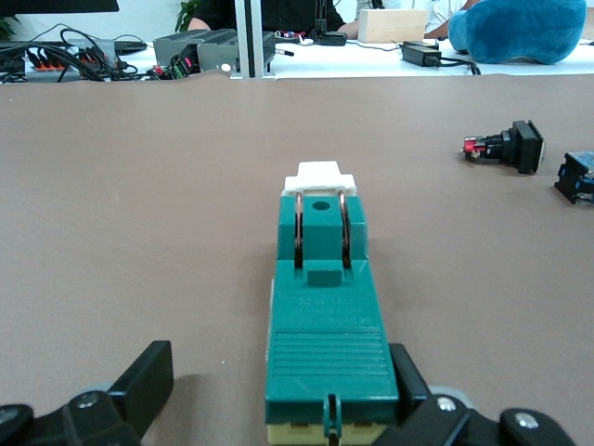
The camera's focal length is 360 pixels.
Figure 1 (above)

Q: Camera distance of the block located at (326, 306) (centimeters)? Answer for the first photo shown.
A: Approximately 14.2 centimeters
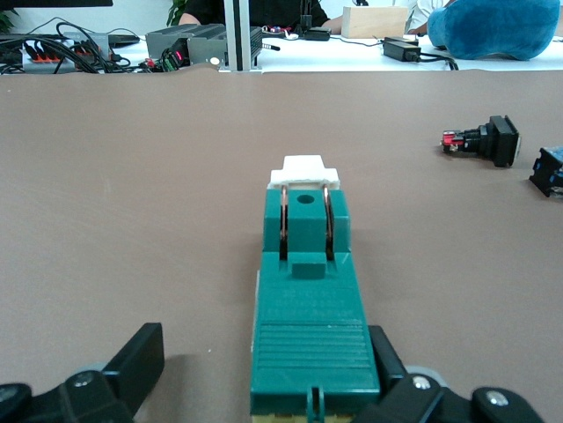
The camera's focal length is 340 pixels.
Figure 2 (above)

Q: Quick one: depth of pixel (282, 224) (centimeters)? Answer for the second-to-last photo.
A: Approximately 16.5 centimeters
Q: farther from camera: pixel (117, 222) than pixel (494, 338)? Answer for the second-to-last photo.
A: Yes
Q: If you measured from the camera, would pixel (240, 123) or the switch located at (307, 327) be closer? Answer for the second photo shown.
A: The switch located at (307, 327)
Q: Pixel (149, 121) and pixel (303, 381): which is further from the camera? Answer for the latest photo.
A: Pixel (149, 121)
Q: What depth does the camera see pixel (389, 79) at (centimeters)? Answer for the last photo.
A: Approximately 59.5 centimeters
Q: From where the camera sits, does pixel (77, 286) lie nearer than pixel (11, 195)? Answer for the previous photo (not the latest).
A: Yes
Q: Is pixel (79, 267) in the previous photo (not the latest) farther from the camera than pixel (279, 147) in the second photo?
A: No
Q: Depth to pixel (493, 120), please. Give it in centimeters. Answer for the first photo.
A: Approximately 44.1 centimeters
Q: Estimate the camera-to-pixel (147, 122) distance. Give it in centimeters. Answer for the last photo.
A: Approximately 40.9 centimeters
